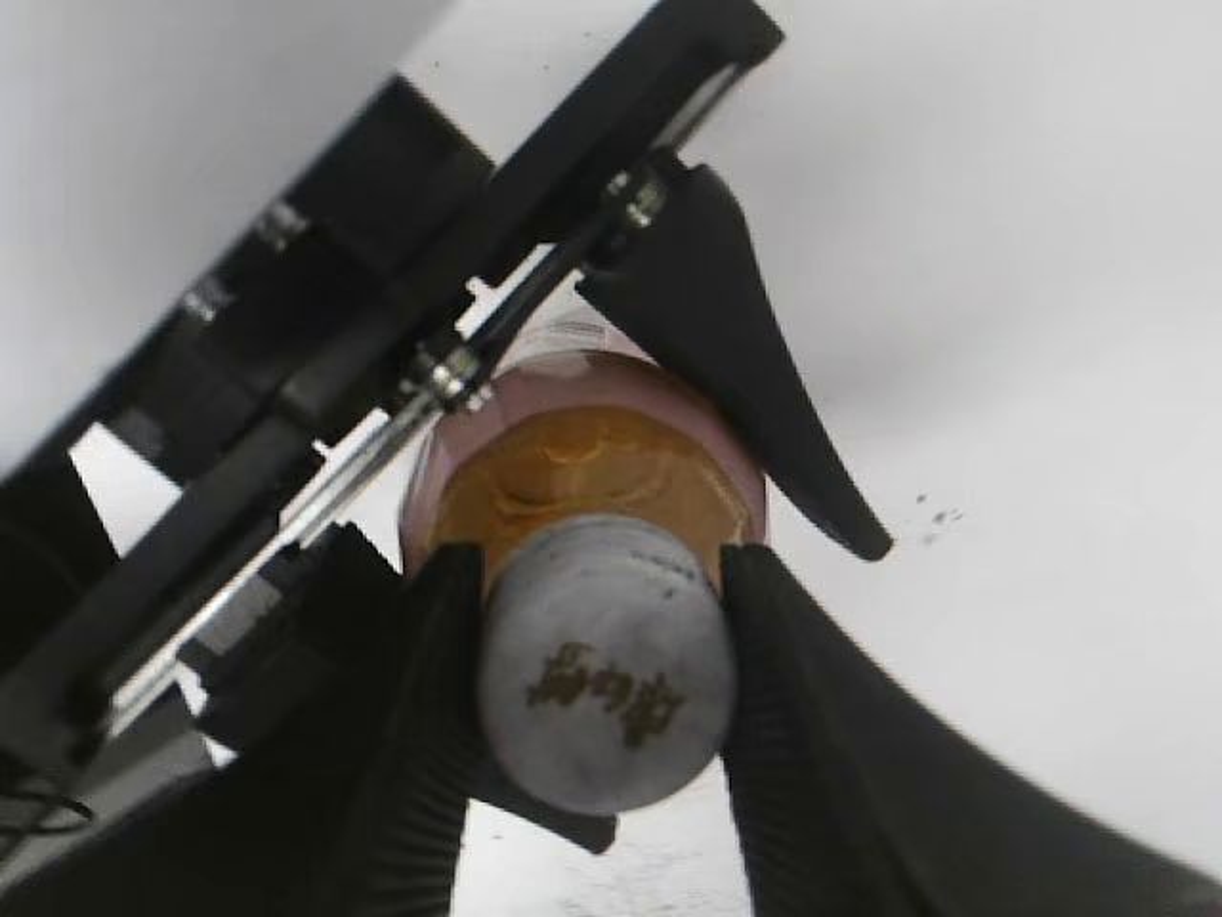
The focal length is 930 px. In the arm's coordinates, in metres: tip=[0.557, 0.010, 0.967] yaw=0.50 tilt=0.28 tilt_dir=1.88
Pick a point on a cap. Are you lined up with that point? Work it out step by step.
Cap: pixel (606, 669)
Spot straight below the gripper: (606, 620)
Error right in the picture ≈ -0.002 m
Error up in the picture ≈ 0.005 m (measured parallel to the ground, though from here the point appears below the landing spot)
Picture right, in the arm's axes = (cos(yaw), sin(yaw)) = (cos(0.50), sin(0.50)) = (0.878, 0.479)
Picture up, in the arm's axes = (-sin(yaw), cos(yaw)) = (-0.479, 0.878)
Move = error right × picture right + error up × picture up = -0.002 × (0.878, 0.479) + 0.005 × (-0.479, 0.878) = (-0.004, 0.003) m
Target = tip + move = (0.557, 0.010) + (-0.004, 0.003) = (0.553, 0.013) m
Length of the move = √((-0.004)² + 0.003²) = 0.005 m
Lined up (within 0.02 m)? 0.005 < 0.02, so yes
